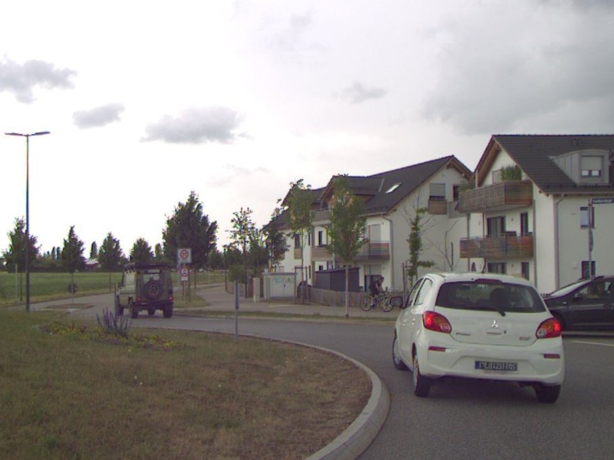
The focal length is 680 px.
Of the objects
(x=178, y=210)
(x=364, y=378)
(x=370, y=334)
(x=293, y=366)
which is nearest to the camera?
(x=364, y=378)

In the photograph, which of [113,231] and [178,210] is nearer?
[178,210]

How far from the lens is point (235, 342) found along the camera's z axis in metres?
11.3

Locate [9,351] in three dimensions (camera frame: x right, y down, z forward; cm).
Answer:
(-318, 125, 690)

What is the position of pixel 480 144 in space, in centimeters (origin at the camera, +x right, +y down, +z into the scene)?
(1085, -522, 4639)

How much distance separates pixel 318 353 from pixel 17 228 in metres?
42.3

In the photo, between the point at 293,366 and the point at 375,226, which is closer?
the point at 293,366

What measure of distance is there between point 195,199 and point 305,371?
35.4 meters

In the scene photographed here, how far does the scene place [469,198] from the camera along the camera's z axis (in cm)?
4604

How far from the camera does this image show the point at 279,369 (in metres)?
8.95

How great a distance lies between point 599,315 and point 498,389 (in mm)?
11416

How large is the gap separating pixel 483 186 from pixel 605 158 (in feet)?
22.2

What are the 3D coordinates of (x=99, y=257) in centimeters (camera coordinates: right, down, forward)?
(-2291, 286, 7308)

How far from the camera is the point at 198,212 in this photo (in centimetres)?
4309

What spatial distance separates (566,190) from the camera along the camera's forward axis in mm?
40751

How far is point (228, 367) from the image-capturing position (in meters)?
8.43

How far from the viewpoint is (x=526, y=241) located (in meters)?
42.3

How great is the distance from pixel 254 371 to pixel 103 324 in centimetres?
324

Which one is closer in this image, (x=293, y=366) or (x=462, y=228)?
(x=293, y=366)

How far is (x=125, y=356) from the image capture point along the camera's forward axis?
7839 millimetres

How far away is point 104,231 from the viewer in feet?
241

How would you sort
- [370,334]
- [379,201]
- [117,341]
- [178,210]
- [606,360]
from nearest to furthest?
[117,341] < [606,360] < [370,334] < [178,210] < [379,201]

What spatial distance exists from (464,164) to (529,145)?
32.4 feet
